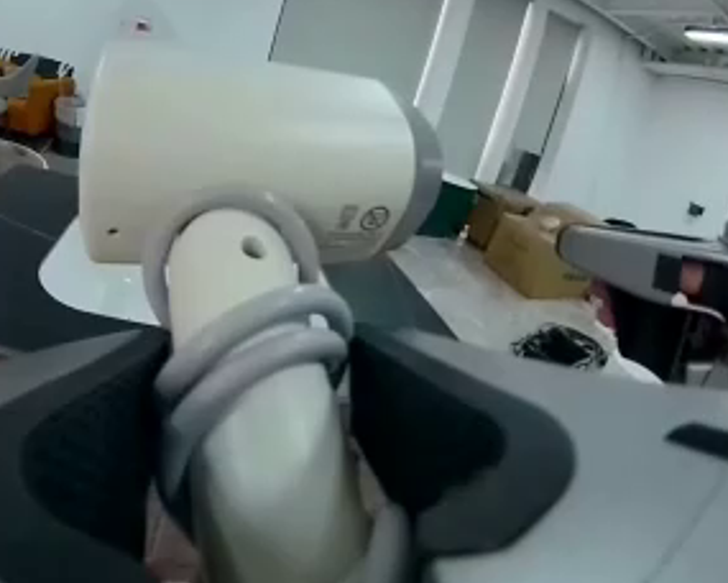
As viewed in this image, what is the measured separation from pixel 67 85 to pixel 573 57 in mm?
5353

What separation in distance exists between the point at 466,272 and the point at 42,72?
383.1 centimetres

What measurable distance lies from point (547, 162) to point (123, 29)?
4701 millimetres

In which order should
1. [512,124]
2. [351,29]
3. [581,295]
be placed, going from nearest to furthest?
[351,29], [581,295], [512,124]

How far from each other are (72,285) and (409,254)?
2.812 meters

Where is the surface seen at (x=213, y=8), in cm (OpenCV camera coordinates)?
(-114.0, -222.7, 233.9)

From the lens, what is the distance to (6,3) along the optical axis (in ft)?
5.202

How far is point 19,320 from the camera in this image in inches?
13.17

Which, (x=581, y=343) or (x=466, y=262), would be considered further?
(x=466, y=262)

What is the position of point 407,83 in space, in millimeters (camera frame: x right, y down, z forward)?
(508, -1950, 3418)

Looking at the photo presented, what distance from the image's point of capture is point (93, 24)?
201.5 centimetres

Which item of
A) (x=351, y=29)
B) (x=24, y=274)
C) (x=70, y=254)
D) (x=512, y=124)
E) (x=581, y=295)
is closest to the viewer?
(x=24, y=274)

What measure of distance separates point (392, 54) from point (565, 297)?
2.626 metres

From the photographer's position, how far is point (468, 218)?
3.724 meters

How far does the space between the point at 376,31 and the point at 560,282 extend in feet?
8.743

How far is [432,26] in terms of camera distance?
125.54 inches

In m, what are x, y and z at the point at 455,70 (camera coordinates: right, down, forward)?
(1.031, -2.108, 3.493)

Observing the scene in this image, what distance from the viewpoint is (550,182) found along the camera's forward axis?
4495 millimetres

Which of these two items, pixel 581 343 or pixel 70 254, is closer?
pixel 70 254

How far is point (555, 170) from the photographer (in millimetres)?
4432

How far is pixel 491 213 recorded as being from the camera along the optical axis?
11.695ft

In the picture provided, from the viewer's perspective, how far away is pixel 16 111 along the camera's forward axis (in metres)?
1.734

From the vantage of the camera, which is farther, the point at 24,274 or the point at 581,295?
the point at 581,295
